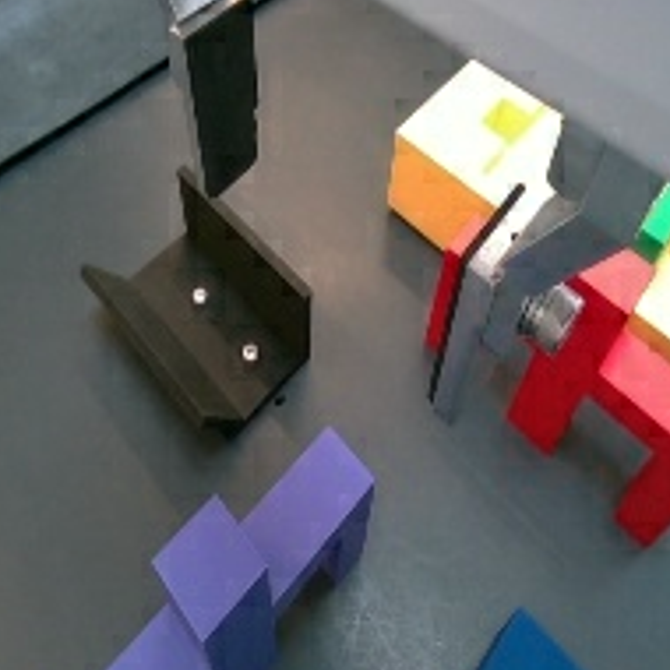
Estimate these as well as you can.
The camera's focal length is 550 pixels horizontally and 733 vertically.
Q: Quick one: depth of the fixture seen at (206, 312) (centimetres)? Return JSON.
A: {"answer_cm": 36.4}
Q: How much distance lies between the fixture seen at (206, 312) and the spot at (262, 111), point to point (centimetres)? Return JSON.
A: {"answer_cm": 17.8}
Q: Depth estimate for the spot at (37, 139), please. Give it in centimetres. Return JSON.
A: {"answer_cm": 43.7}
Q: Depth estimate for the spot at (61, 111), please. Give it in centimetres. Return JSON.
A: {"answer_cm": 44.8}
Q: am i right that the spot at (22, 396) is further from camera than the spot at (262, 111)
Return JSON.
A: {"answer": false}
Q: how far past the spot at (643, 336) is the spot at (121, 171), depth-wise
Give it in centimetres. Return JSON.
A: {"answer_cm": 10.9}
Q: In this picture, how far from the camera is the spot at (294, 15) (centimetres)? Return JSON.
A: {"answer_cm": 55.5}
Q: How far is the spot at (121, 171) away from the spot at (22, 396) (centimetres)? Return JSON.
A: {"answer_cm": 16.6}
